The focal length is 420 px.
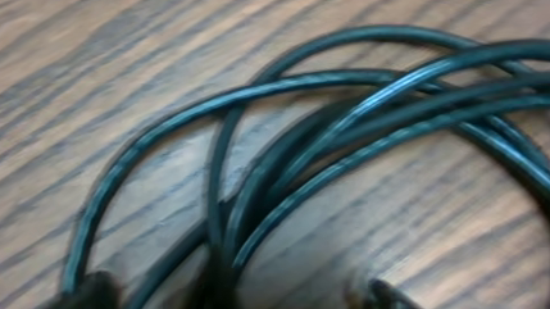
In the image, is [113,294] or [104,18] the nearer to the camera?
[113,294]

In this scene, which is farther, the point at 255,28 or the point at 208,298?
the point at 255,28

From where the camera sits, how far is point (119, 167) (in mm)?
107

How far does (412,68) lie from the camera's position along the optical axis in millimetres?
125

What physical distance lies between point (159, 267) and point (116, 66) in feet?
0.191

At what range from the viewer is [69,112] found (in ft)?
0.367

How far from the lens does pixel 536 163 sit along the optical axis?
116 mm

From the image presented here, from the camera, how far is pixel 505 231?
0.113 m

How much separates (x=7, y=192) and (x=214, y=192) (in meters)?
0.055

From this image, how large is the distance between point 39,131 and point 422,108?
10.3cm

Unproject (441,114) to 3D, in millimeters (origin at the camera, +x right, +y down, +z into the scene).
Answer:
(45, -11, 115)

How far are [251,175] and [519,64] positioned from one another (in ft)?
0.269

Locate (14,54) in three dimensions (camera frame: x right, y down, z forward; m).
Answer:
(-0.076, -0.029, 0.115)

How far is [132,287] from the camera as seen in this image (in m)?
0.101

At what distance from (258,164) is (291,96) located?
2.3 centimetres

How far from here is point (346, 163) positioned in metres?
0.112

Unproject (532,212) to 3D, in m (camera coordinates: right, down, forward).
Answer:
(0.069, 0.015, 0.116)

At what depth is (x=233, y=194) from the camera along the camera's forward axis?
0.359 feet

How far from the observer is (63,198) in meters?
0.105

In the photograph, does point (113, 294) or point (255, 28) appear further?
point (255, 28)

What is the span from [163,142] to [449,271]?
0.268 ft
